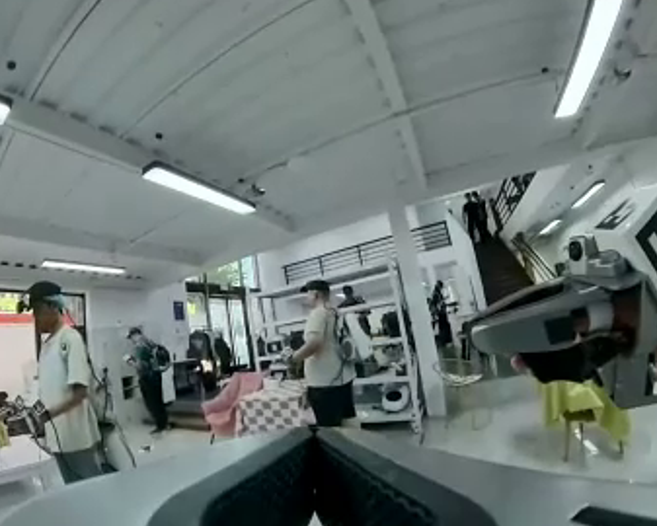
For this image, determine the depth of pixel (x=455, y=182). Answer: Roughly 3.488 meters.
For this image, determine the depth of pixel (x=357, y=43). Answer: Roughly 1.618 meters.
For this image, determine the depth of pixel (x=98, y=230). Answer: Roughly 3.143 meters.
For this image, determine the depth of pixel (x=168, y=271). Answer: Roughly 4.680 meters.
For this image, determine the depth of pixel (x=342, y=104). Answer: Roughly 2.151 meters.
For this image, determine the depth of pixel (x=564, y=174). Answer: Roughly 3.556 meters.
